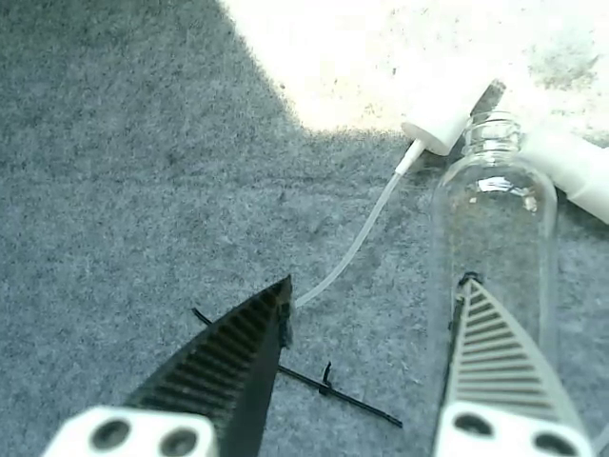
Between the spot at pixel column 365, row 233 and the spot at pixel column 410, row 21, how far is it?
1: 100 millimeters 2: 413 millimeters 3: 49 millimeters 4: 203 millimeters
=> 1: 100 millimeters
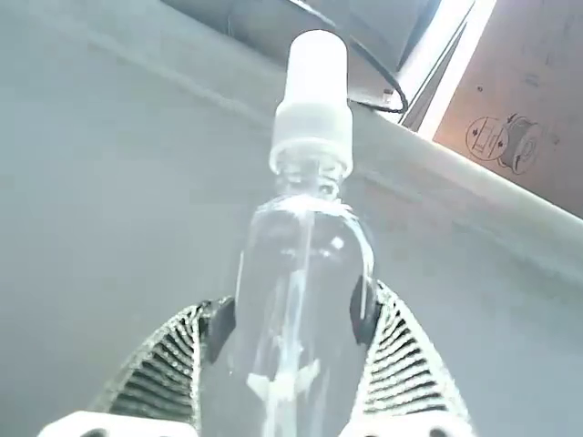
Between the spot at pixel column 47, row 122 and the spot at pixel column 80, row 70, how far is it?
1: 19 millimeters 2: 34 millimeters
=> 2: 34 millimeters
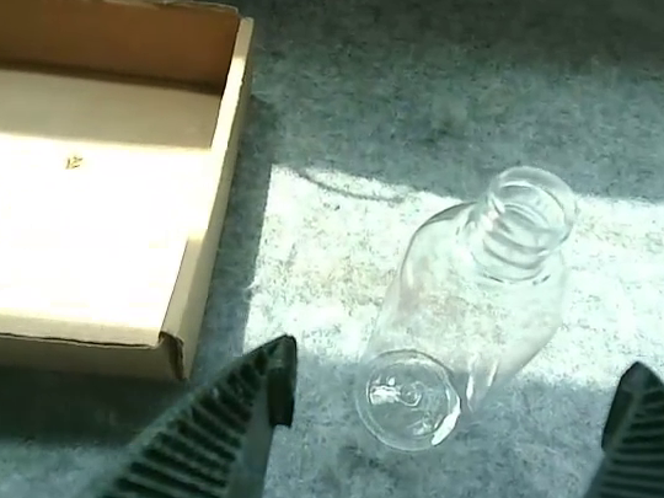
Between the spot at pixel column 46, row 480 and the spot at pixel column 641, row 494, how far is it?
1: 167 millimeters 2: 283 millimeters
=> 1: 167 millimeters
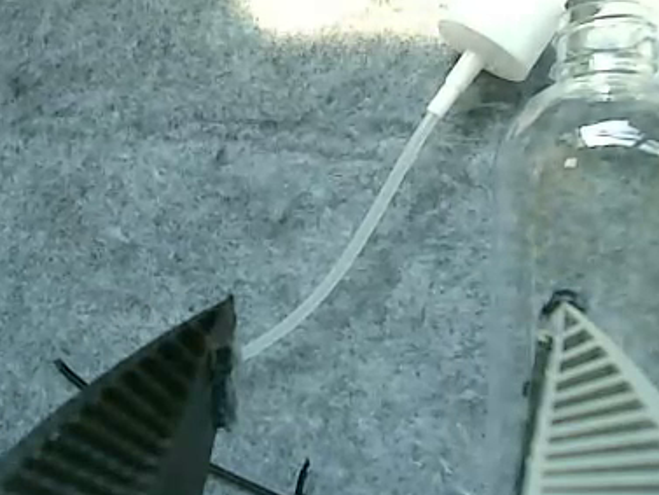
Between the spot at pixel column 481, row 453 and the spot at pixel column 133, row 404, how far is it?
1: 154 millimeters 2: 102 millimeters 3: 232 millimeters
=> 2: 102 millimeters
